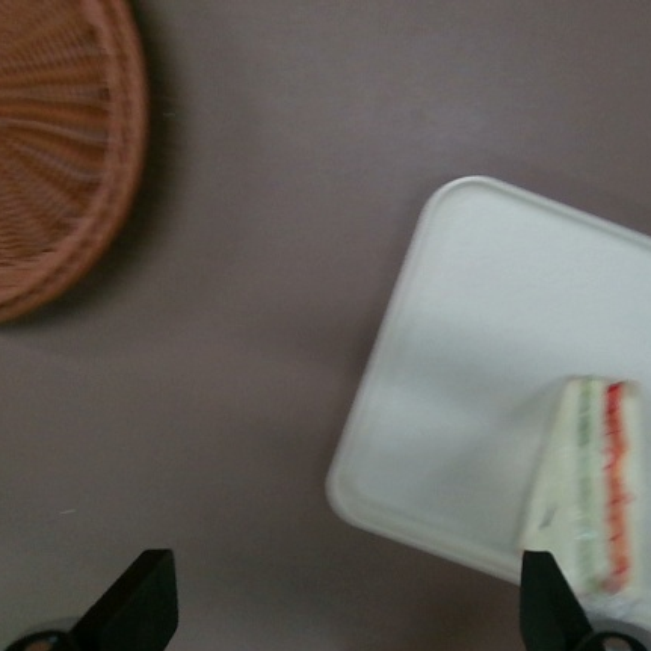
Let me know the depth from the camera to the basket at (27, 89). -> 38.0 centimeters
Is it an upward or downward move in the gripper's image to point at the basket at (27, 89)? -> up
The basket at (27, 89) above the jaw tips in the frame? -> yes
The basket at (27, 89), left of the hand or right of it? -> left
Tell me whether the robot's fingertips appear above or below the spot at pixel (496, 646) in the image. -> above
